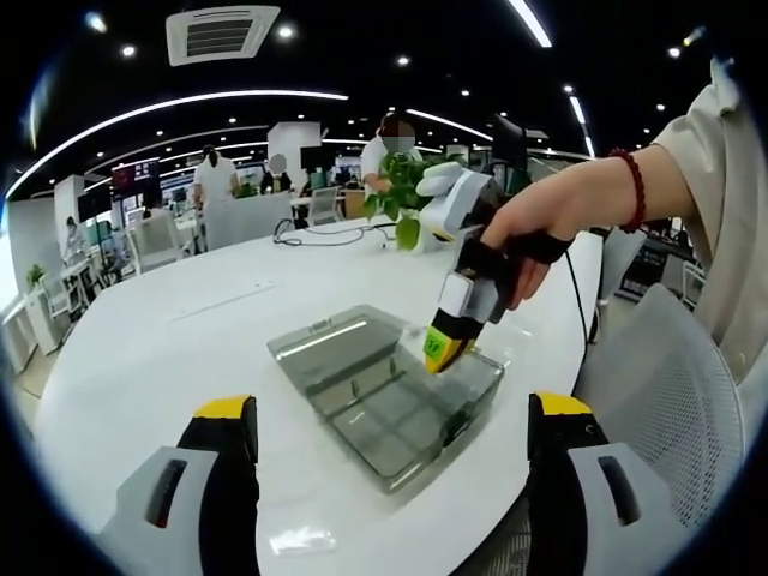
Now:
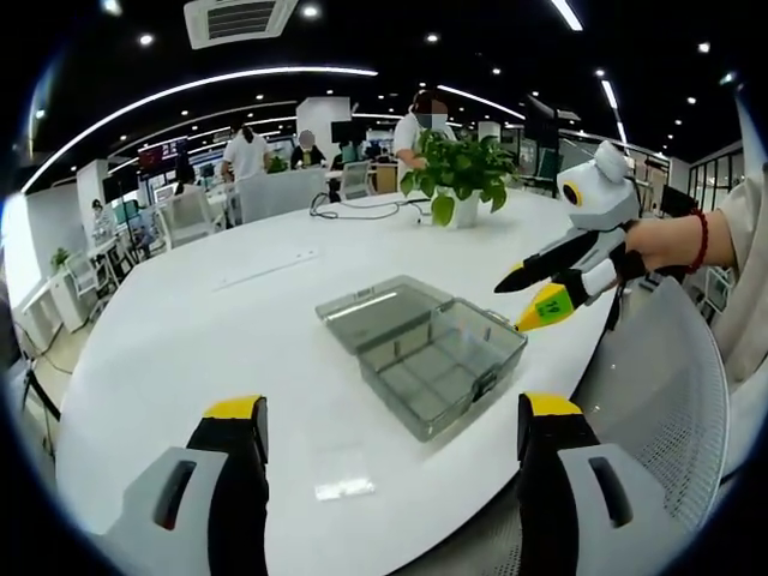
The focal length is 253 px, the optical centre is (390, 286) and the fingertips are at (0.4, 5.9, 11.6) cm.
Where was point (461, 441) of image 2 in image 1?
[432, 491]
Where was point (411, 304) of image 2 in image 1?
[372, 336]
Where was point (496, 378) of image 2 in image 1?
[469, 418]
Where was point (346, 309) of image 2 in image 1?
[301, 344]
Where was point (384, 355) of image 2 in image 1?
[338, 397]
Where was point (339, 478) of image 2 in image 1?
[296, 532]
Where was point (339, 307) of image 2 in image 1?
[292, 342]
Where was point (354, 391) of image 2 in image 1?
[307, 438]
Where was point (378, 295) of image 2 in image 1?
[335, 328]
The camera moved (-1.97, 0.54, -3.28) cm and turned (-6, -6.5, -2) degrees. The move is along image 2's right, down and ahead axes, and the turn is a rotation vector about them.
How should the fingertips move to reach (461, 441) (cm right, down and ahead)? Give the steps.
In image 1: (432, 491)
Lens distortion: too large to triangulate
Estimated depth ≈ 19.8 cm
Right of the camera ≈ 6.7 cm
Down from the camera ≈ 14.4 cm
From the fingertips = (right, down, depth) - fingertips = (6.7, 14.4, 19.8) - (0.4, 5.9, 11.6) = (6.3, 8.5, 8.2) cm
Is that point where the fingertips would close? no
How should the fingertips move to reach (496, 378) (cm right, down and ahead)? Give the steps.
In image 1: (469, 418)
Lens distortion: too large to triangulate
Estimated depth ≈ 22.8 cm
Right of the camera ≈ 10.7 cm
Down from the camera ≈ 9.3 cm
From the fingertips = (right, down, depth) - fingertips = (10.7, 9.3, 22.8) - (0.4, 5.9, 11.6) = (10.3, 3.4, 11.2) cm
Is that point where the fingertips would close? no
